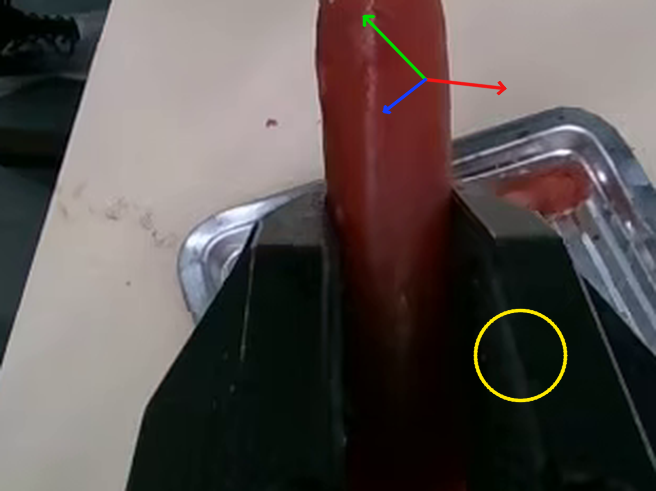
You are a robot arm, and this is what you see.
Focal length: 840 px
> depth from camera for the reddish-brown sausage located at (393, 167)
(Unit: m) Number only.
0.085
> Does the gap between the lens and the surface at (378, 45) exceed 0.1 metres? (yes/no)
No.
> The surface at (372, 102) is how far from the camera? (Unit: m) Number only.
0.085
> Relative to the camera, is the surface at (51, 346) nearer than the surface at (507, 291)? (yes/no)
No.
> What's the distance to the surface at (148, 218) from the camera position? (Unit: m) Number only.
0.248
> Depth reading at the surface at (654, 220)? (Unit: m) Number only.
0.225
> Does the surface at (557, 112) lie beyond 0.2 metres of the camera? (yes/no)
Yes.
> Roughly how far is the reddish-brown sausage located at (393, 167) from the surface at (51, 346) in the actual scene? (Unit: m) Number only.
0.171
